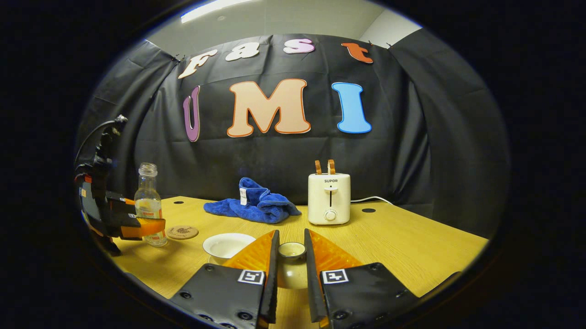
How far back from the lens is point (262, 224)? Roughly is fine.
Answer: It's 43 centimetres away.
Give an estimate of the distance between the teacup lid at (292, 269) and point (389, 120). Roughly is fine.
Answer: The distance is about 76 centimetres.
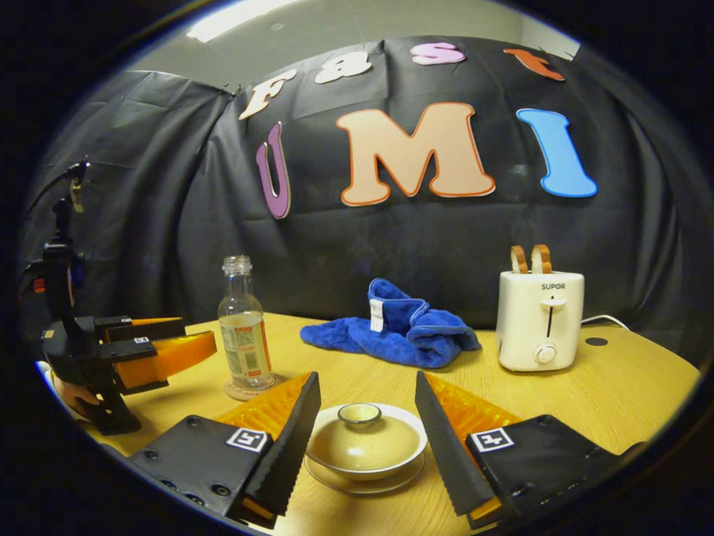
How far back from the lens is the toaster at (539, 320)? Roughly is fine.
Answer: It's 25 centimetres away.
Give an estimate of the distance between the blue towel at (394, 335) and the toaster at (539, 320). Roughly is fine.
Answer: The distance is about 26 centimetres.
